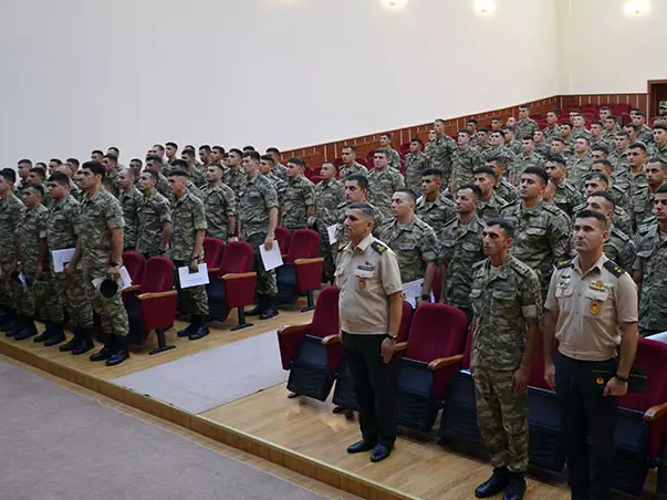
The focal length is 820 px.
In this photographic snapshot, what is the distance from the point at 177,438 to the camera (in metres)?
5.22

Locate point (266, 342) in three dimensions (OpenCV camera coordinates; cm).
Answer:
(-56, 77, 688)

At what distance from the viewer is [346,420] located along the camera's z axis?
16.7ft

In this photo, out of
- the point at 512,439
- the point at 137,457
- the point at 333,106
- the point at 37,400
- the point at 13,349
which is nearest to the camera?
the point at 512,439

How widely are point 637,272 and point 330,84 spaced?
33.5 feet

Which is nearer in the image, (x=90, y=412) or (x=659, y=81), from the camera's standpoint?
(x=90, y=412)

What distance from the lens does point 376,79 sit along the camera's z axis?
14929 mm

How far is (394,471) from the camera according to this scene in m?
4.30

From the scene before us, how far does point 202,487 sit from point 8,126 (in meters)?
7.96

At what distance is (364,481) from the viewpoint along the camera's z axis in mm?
4208

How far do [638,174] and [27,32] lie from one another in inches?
318

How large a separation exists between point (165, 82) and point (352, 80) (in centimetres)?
363

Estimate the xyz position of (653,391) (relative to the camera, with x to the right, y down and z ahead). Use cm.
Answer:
(154, 68, 379)

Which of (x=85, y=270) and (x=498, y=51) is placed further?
(x=498, y=51)

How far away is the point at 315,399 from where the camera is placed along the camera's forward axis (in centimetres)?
546

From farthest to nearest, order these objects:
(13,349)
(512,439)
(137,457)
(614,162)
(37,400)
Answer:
(614,162) > (13,349) > (37,400) > (137,457) > (512,439)

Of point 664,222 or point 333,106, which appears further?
point 333,106

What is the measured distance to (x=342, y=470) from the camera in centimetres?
435

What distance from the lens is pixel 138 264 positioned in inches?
286

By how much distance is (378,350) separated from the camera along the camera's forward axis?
172 inches

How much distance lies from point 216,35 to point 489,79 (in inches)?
270

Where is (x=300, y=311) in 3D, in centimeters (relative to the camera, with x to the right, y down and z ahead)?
(-31, 59, 789)

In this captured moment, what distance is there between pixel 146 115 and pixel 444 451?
8855 millimetres
